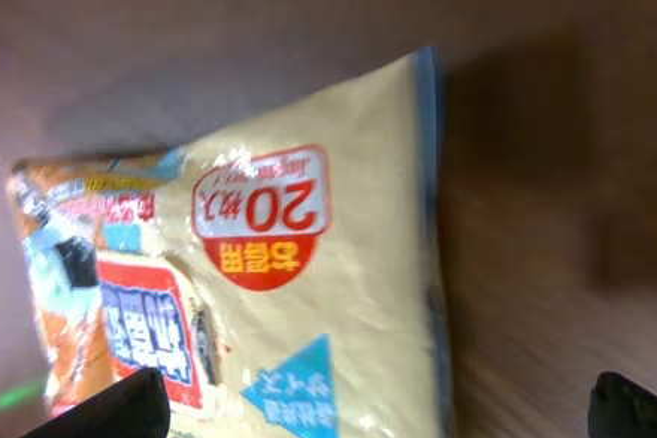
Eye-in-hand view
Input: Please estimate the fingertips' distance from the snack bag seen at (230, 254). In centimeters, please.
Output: The distance from the fingertips to the snack bag seen at (230, 254) is 5 cm.
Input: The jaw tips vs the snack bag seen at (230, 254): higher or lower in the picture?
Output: In the picture, the jaw tips appear lower than the snack bag seen at (230, 254).
